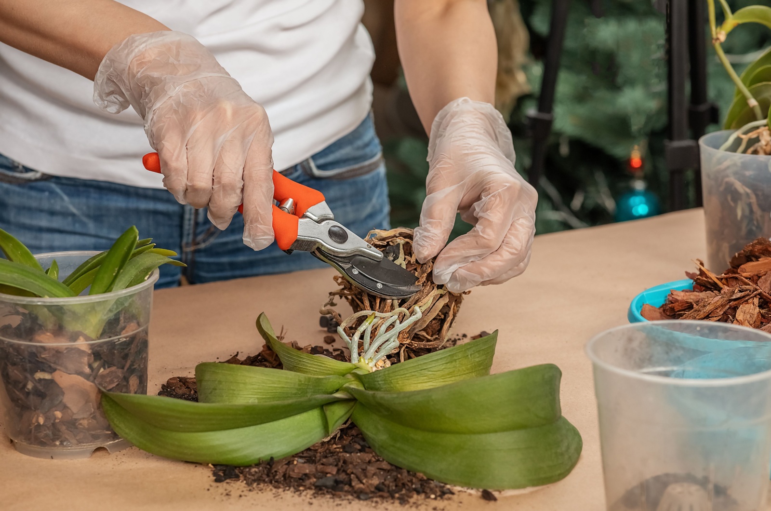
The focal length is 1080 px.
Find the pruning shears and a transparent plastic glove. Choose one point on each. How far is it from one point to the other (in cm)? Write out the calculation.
Pruning shears: at (327, 238), depth: about 70.9 cm
Transparent plastic glove: at (196, 127), depth: about 71.0 cm
Difference across the image: about 11.3 cm
Depth difference = 71.0 - 70.9 = 0.1 cm
Total distance = sqrt(difference across the image^2 + depth difference^2) = sqrt(11.3^2 + 0.1^2) = 11.3 cm
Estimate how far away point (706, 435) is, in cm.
53.6
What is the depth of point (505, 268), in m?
0.774
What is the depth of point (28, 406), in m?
0.643
